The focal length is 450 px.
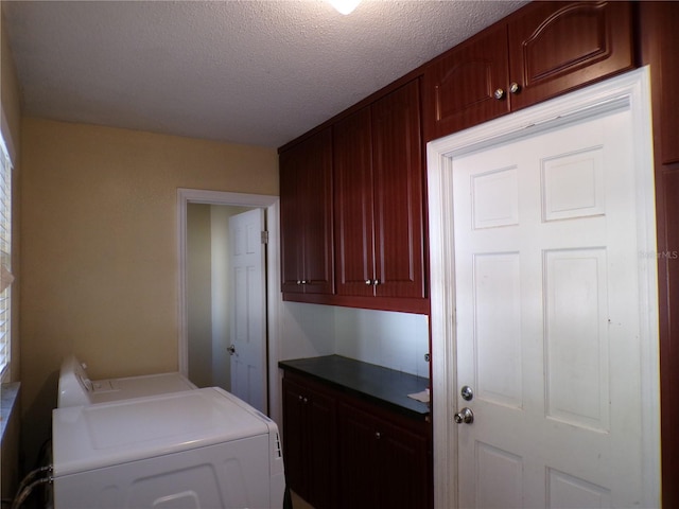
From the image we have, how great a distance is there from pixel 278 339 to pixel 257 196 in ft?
3.32

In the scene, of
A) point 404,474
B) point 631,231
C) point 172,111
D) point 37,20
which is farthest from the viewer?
point 172,111

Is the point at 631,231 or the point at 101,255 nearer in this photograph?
the point at 631,231

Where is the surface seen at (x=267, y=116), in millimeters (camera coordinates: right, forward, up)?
(-402, 2514, 776)

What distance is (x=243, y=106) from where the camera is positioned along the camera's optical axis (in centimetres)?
236

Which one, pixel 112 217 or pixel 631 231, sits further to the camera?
pixel 112 217

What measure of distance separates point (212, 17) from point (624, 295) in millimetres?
1573

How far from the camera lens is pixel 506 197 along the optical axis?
1637 mm

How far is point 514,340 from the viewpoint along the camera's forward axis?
161 cm

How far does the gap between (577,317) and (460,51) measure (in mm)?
1074

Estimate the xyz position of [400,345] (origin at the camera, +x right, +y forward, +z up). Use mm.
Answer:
(371, 2727, -552)

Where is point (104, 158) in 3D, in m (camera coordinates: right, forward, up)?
(-1.40, 2.67, 0.57)

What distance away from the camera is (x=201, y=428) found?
4.92ft

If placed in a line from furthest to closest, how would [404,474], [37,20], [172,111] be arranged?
[172,111] > [404,474] > [37,20]

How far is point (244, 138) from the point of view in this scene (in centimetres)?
294

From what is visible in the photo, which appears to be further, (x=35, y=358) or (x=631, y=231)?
(x=35, y=358)

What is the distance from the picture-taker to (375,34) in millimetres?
1656

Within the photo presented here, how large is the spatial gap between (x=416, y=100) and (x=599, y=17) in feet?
2.61

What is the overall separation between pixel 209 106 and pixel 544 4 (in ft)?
5.30

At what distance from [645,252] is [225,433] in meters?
1.36

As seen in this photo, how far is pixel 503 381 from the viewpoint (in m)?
1.64

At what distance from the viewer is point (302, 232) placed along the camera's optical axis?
291 centimetres

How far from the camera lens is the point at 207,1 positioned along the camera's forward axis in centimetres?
143
